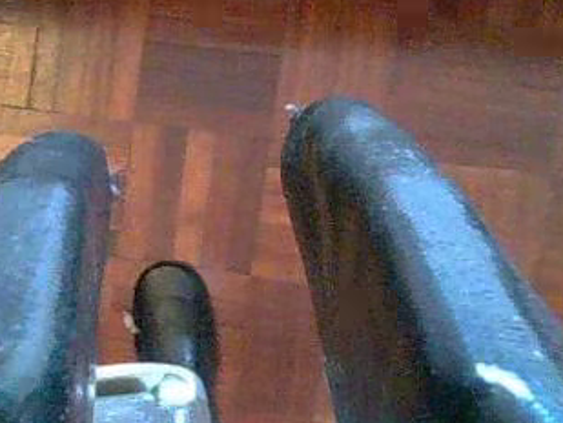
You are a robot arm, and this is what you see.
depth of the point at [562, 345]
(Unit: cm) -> Approx. 6.5 cm.
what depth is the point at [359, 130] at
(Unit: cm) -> Approx. 8.3 cm.
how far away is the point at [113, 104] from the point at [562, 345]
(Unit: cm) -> Approx. 64.6 cm.
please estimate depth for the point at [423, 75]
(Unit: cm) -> Approx. 69.6 cm.
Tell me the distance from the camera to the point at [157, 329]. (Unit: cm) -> Approx. 61.6 cm.
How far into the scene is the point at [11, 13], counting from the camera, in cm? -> Approx. 66.4 cm.
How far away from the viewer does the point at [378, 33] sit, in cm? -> Approx. 69.1 cm.
